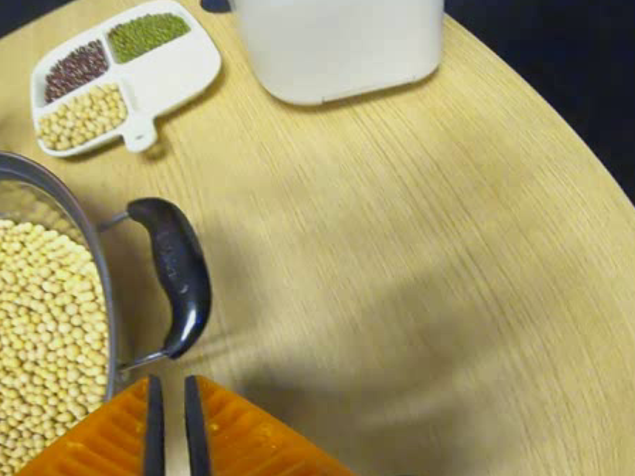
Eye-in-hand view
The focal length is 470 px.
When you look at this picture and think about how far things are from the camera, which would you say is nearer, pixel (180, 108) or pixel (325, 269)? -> Pixel (325, 269)
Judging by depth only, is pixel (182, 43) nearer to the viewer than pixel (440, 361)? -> Nope
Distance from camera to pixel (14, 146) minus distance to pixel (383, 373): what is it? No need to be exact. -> 10cm
